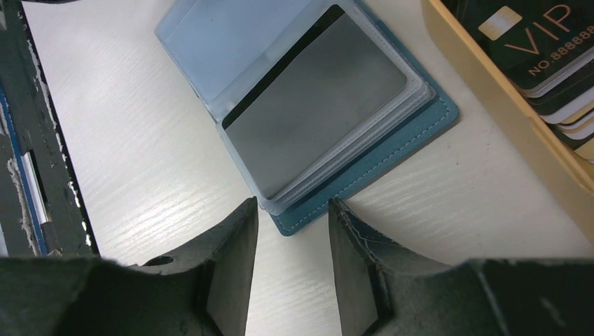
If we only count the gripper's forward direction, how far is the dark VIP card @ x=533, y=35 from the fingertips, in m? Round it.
~0.02 m

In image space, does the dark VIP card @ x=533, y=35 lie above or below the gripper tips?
Above

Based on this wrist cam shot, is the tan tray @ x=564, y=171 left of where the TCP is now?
No

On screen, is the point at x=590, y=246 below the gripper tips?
Yes

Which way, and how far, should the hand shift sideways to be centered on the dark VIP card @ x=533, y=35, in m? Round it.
0.08 m right

